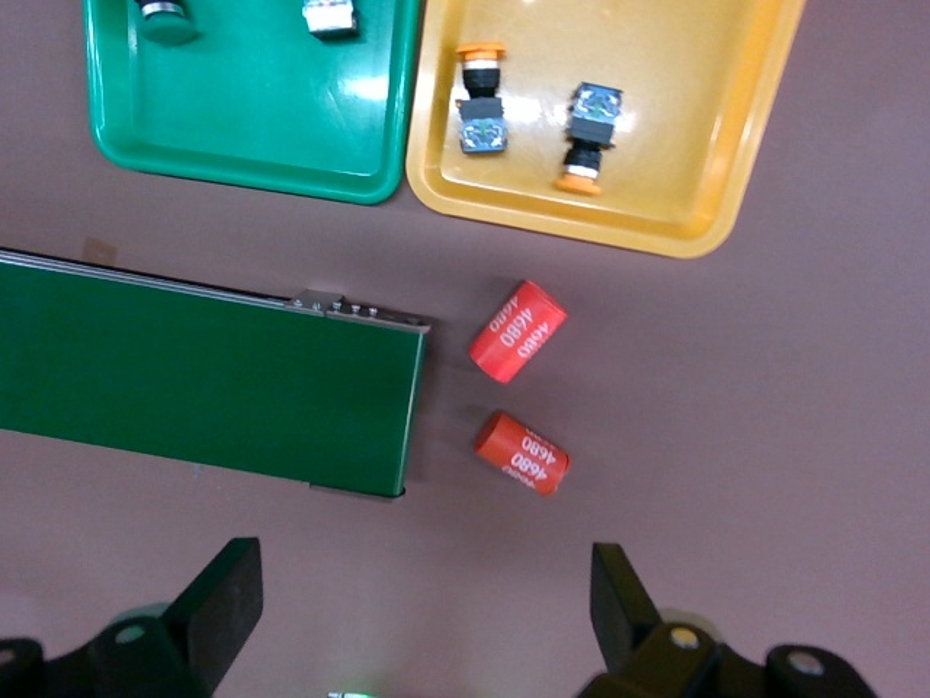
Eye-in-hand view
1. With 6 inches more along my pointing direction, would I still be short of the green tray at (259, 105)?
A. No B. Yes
B. Yes
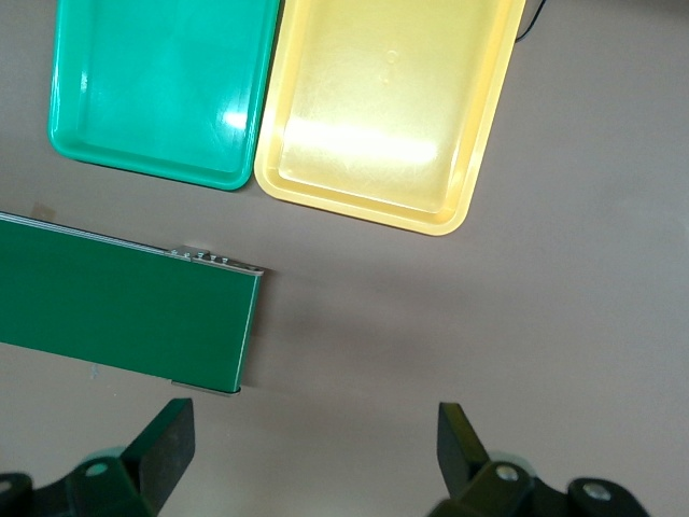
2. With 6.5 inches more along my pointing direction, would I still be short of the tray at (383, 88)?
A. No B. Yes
B. Yes
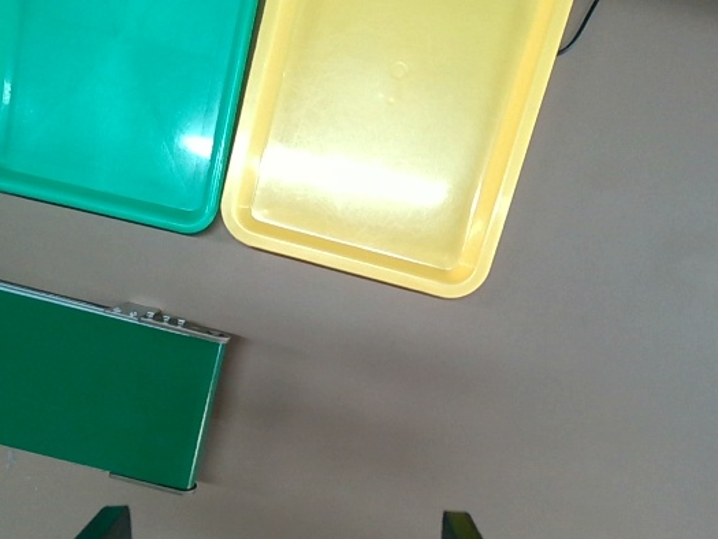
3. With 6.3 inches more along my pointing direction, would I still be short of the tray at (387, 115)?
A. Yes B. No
A. Yes
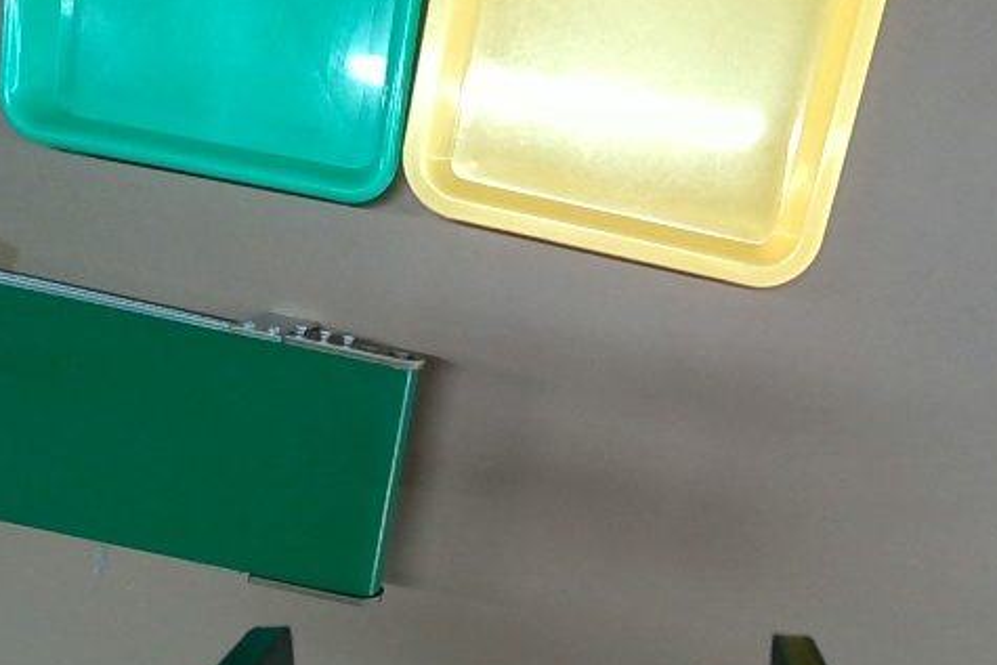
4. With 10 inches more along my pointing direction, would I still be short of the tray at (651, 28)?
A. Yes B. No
A. Yes
